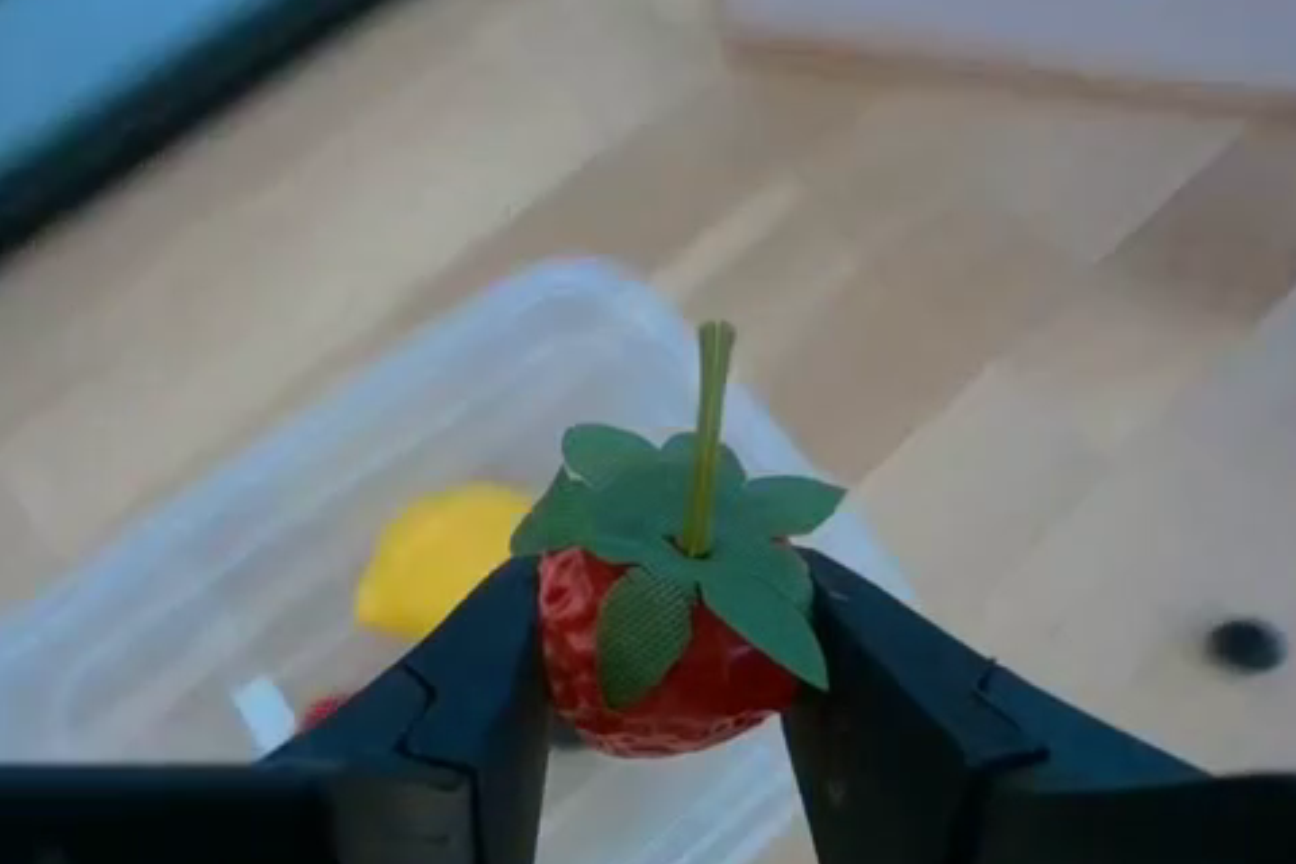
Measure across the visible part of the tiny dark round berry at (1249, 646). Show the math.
Actual size ≈ 2.2 cm
Opposite edges: (1208, 646), (1286, 646)
Apparent size = 1286 - 1208 = 78 px
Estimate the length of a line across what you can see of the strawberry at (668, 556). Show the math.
Actual size ≈ 4.0 cm
Opposite edges: (580, 427), (775, 712)
Apparent size = √((775 - 580)² + (712 - 427)²) = 345 px
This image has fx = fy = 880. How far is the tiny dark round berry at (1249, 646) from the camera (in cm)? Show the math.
Distance = focal length · actual size / apparent size = 880 · 2.2 / 78 = 24.8 cm
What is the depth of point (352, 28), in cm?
31.8
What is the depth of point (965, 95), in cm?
30.7
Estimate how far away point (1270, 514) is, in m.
0.260
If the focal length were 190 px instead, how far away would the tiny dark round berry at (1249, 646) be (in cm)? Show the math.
Distance = focal length · actual size / apparent size = 190 · 2.2 / 78 = 5.4 cm
